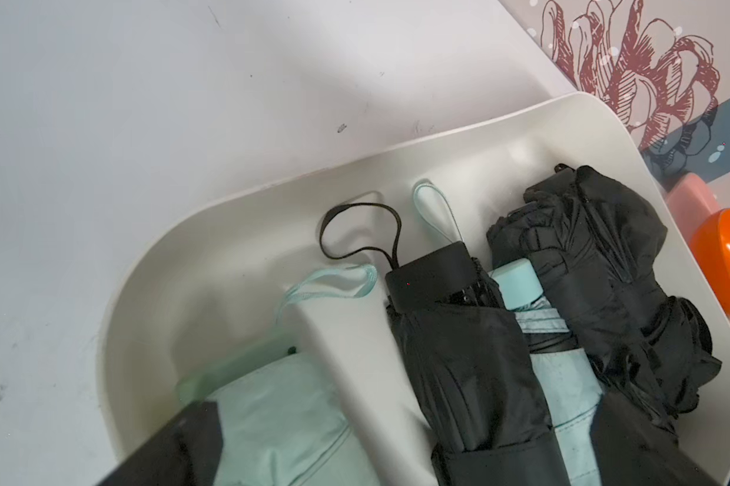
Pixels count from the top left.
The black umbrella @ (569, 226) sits eight inches from the gripper's fingertips.
